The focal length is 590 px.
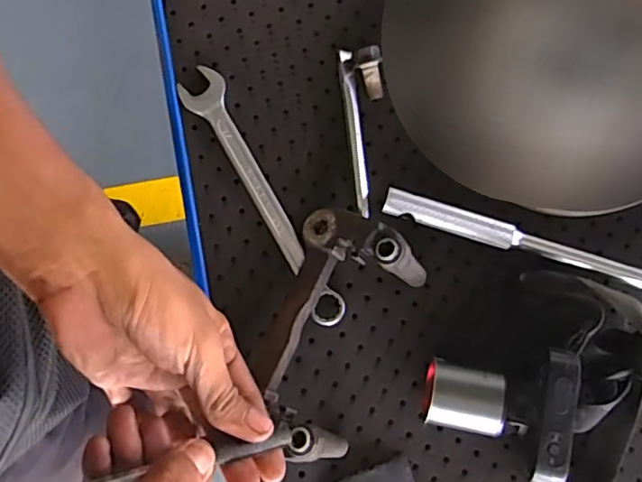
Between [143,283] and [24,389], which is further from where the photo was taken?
[24,389]

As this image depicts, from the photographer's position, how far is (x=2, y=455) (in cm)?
38.6

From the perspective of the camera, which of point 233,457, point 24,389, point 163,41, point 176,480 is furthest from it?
point 163,41

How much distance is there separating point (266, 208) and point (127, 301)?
6.09 inches

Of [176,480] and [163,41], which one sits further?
[163,41]

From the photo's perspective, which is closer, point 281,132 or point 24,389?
point 24,389

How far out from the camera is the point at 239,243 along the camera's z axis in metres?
0.43

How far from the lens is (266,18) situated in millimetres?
444

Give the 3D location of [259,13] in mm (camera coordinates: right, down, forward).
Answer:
(-47, -171, 444)

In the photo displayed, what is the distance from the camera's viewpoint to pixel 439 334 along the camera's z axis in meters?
0.43

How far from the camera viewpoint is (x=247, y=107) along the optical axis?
0.44 m

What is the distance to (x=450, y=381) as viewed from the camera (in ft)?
1.30

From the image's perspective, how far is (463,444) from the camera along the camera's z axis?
42.6 cm

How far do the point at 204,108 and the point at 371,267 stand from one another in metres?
0.17

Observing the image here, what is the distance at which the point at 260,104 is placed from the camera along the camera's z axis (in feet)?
1.44

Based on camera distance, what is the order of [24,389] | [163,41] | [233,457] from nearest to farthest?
[233,457]
[24,389]
[163,41]

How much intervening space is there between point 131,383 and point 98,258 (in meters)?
0.10

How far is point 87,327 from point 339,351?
185 mm

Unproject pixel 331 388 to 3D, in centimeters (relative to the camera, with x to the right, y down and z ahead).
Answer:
(0.7, 10.5, 42.1)

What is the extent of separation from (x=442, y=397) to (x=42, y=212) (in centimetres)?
27.1

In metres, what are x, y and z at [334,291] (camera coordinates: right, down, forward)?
(0.009, 0.036, 0.422)

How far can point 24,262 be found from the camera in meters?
0.29

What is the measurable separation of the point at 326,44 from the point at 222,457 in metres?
0.30
